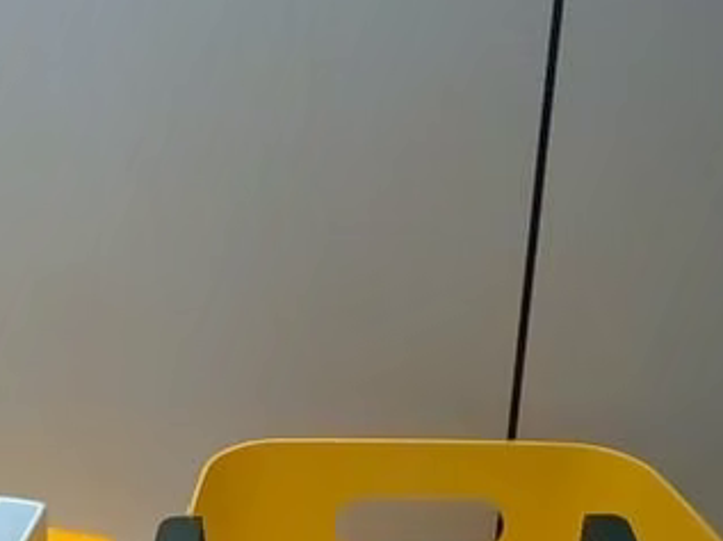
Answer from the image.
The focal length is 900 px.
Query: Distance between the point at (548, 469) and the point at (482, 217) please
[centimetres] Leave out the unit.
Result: 12.1
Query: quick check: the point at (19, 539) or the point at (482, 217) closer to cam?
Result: point at (19, 539)
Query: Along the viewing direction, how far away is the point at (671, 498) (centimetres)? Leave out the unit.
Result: 37.4
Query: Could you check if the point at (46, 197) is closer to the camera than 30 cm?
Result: no
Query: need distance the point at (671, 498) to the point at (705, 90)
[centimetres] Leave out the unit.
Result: 17.2
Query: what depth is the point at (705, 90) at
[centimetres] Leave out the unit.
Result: 38.6
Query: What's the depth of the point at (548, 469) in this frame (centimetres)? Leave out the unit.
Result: 41.6
